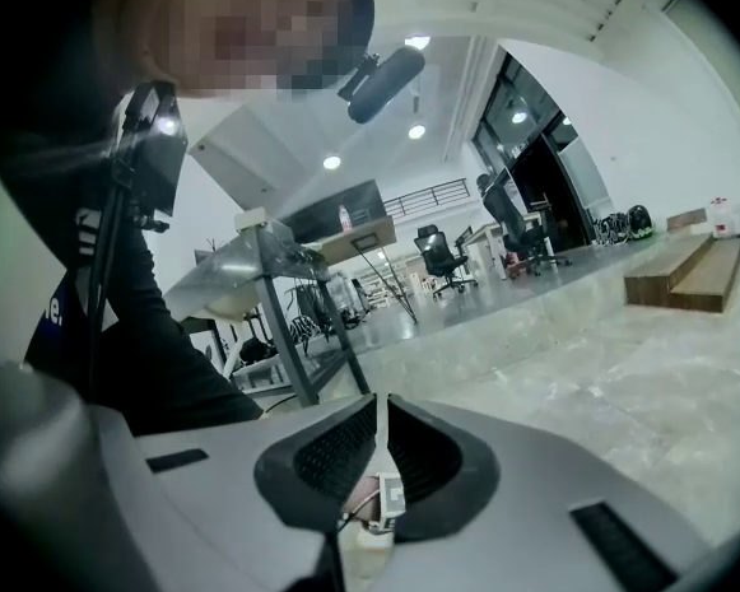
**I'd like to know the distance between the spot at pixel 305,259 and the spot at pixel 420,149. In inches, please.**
321 in

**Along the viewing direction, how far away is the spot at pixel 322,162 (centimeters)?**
606 cm

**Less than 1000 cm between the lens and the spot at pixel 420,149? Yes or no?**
yes

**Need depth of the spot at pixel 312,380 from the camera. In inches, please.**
23 in

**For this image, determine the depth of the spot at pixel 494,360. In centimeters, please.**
84 cm

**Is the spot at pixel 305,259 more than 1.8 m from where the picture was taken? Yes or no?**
no

